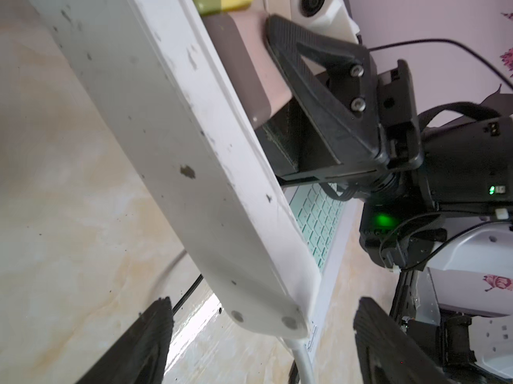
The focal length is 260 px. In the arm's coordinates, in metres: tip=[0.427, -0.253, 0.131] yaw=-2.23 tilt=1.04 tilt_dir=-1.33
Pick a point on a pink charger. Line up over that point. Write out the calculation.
Pink charger: at (248, 69)
Spot straight below the gripper: (132, 284)
Error right in the picture ≈ -0.010 m (as if seen from straight overhead; perspective puts the point's pixel right of the landing spot)
Error up in the picture ≈ 0.091 m
Picture right, in the arm's axes = (cos(yaw), sin(yaw)) = (cos(-2.23), sin(-2.23)) = (-0.612, -0.790)
Picture up, in the arm's axes = (-sin(yaw), cos(yaw)) = (0.790, -0.612)
Move = error right · picture right + error up · picture up = -0.010 · (-0.612, -0.790) + 0.091 · (0.790, -0.612) = (0.078, -0.048) m
New position = tip + move = (0.427, -0.253) + (0.078, -0.048) = (0.505, -0.301) m
Distance to move = √(0.078² + (-0.048)²) = 0.092 m
Already lined up (within 0.02 m)? 0.092 ≥ 0.02, so no
